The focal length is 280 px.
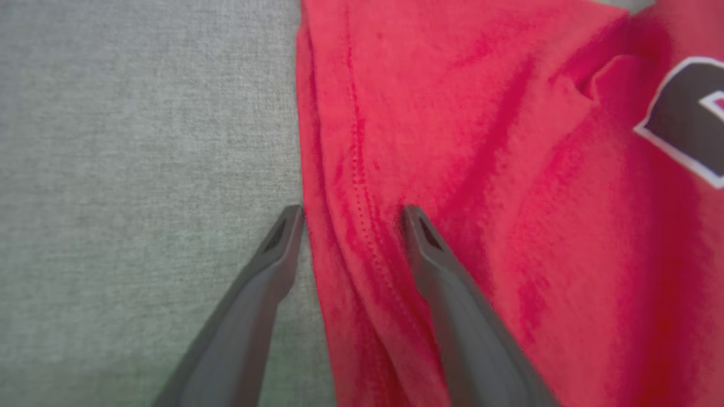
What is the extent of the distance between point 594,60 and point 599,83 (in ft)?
0.04

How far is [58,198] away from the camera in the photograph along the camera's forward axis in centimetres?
7.5

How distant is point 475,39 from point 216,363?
155 millimetres

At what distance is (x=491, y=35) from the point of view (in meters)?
0.13

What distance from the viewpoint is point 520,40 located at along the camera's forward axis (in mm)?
132

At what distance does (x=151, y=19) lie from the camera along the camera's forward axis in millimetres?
95

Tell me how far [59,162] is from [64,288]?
36mm

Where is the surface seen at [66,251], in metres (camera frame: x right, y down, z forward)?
(-0.082, 0.015, 0.073)

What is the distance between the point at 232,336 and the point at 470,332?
0.173 ft

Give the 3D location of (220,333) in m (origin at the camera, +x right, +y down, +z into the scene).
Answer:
(-0.030, 0.029, 0.059)

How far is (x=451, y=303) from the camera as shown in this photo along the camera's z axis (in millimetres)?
69

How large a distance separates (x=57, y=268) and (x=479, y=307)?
0.366 feet

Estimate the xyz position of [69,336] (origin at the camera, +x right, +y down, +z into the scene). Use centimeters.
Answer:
(-7.7, 3.7, 6.9)

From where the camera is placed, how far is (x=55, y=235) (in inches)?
2.88

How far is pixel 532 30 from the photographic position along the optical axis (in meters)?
0.13

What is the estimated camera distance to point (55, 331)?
0.07 m

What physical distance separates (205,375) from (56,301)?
0.06m

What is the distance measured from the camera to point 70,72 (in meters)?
0.08
